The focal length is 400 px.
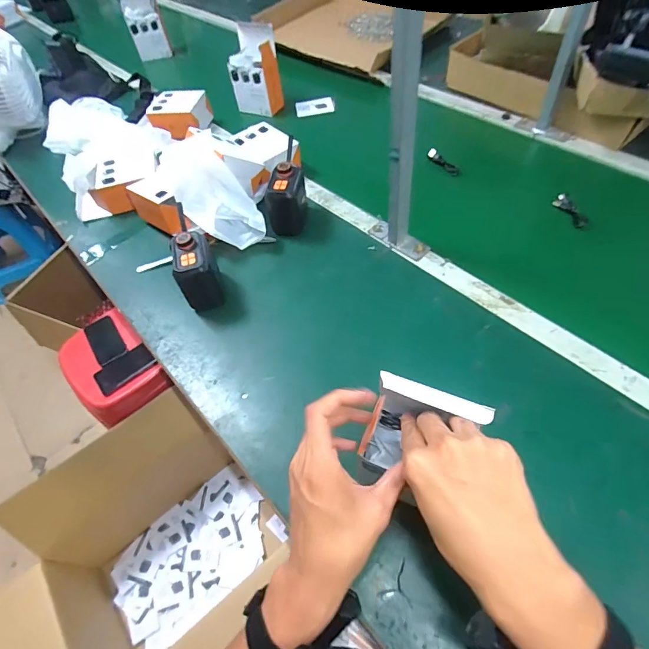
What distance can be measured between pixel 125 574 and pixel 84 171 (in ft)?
3.23

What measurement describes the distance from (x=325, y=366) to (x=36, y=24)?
183.4cm

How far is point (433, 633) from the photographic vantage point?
371 mm

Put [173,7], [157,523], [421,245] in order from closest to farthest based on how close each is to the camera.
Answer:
1. [421,245]
2. [157,523]
3. [173,7]

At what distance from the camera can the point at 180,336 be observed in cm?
59.6

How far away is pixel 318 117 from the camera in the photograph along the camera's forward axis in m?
0.97

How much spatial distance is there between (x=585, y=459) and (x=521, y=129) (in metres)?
0.68

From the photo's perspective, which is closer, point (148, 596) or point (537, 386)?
point (537, 386)

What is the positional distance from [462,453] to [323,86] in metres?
1.00

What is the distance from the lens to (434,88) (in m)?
0.96

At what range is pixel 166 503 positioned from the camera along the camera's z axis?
111.8 cm

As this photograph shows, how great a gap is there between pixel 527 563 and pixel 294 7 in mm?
1514

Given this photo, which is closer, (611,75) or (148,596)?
(611,75)

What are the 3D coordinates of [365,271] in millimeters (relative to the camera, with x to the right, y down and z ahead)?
(67, -87, 652)

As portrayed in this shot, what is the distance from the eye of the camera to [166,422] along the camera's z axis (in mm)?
1033

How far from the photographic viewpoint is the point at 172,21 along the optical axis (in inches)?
58.61

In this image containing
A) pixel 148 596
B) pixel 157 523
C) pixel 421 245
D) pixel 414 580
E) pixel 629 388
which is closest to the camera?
pixel 414 580

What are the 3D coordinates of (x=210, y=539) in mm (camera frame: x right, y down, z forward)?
(-305, 574, 1059)

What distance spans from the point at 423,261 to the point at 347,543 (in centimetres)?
45.8

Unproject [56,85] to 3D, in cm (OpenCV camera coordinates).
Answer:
(-70.9, -63.3, 104.9)

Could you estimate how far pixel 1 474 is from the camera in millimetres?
1467

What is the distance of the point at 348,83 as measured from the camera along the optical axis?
99.4 centimetres

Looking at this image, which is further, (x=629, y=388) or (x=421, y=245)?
(x=421, y=245)
